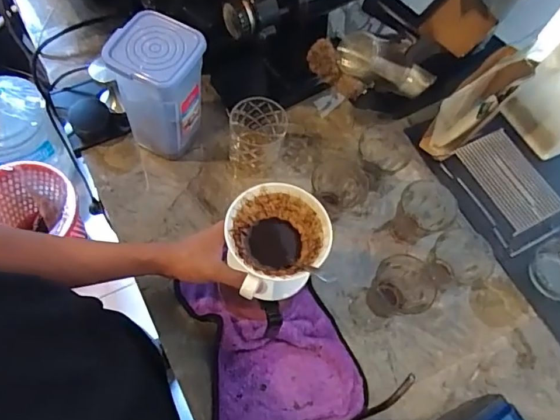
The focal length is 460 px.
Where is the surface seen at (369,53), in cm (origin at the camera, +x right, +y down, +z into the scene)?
(12.2, -21.7, 67.1)

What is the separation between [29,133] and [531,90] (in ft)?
4.143

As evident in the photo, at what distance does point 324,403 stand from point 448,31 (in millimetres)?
589

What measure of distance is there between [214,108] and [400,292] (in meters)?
0.412

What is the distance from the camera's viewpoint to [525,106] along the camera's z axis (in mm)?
822

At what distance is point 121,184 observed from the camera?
2.289ft

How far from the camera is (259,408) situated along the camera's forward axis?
58.4 cm

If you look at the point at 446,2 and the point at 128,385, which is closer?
the point at 128,385

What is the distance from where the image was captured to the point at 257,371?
0.601 meters

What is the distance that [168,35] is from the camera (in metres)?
0.579

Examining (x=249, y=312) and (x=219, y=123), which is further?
(x=219, y=123)

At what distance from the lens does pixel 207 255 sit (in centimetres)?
54.1

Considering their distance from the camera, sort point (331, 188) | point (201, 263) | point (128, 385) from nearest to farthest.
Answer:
point (128, 385), point (201, 263), point (331, 188)

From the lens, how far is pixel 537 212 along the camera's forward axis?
702 mm

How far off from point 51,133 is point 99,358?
51.22 inches

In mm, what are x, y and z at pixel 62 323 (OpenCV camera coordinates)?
(-176, 92, 357)

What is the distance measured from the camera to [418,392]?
2.043 feet

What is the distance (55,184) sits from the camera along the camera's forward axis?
1372mm

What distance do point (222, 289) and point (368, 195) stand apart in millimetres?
278

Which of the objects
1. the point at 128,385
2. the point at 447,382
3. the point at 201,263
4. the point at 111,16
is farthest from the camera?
the point at 111,16

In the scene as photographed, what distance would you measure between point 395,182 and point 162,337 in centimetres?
42.1

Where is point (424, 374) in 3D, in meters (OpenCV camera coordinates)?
(0.191, 0.221, 0.632)

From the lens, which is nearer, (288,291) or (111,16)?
(288,291)
